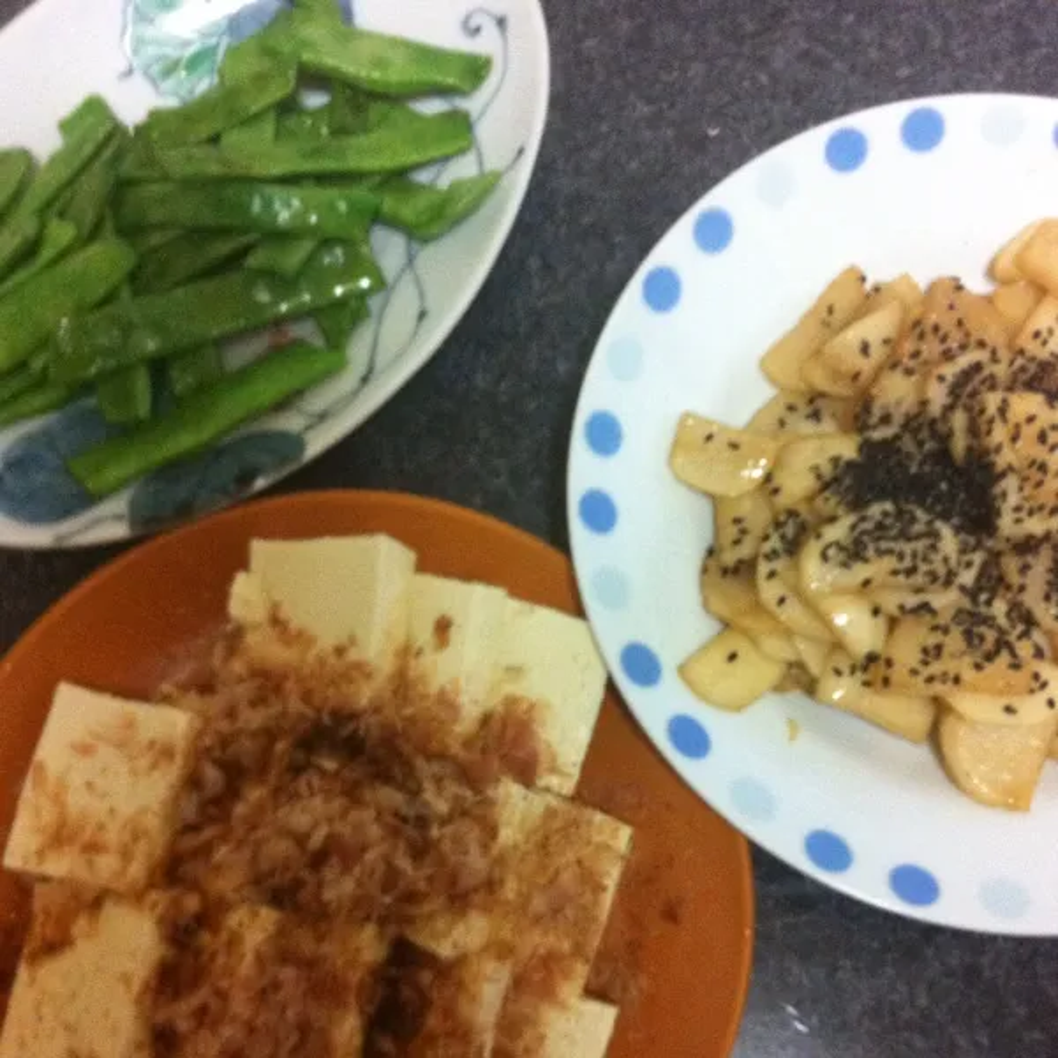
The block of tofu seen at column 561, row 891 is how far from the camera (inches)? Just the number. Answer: 13.7
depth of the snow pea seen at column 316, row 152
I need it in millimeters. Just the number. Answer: 360
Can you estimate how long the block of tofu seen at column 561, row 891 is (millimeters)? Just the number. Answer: 45
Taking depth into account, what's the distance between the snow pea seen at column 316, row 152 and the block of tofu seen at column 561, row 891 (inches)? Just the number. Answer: 7.1
